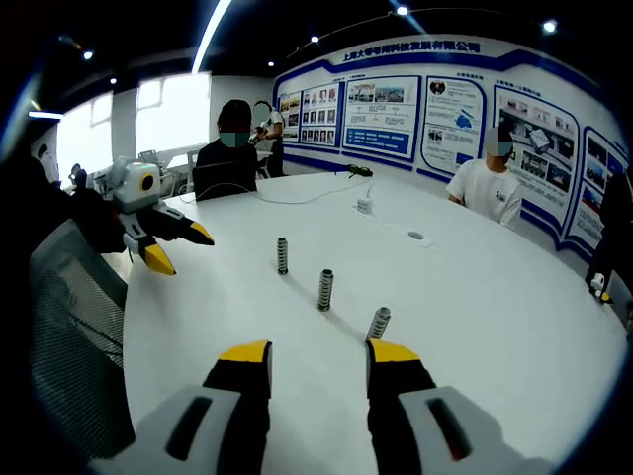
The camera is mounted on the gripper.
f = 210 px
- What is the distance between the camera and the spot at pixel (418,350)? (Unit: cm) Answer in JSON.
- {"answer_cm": 20.1}
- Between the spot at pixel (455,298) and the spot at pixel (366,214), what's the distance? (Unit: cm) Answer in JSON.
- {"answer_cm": 34.6}
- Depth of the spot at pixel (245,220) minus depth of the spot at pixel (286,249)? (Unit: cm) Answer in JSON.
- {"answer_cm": 18.5}
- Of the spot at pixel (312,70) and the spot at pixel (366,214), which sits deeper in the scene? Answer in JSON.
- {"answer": "spot at pixel (312,70)"}
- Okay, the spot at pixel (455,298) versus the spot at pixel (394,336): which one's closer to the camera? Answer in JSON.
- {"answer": "spot at pixel (394,336)"}
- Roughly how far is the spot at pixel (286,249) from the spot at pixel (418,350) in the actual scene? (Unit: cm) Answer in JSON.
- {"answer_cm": 22.4}
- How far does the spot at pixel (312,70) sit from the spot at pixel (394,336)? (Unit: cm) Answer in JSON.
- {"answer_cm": 411.4}
